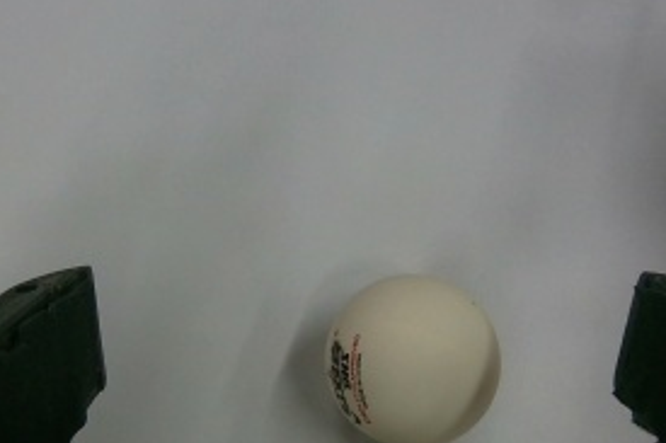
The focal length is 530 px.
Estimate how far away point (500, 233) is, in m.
0.16
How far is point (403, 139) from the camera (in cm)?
16.9
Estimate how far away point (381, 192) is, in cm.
16.2
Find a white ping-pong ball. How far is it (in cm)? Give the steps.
Location: (415, 357)
Opposite edges: (350, 300), (473, 424)
Apparent size = sqrt((473 - 350)^2 + (424 - 300)^2) = 175 px
True size: about 3.7 cm
Depth = focal length * true size / apparent size = 530 * 3.7 / 175 = 11.2 cm
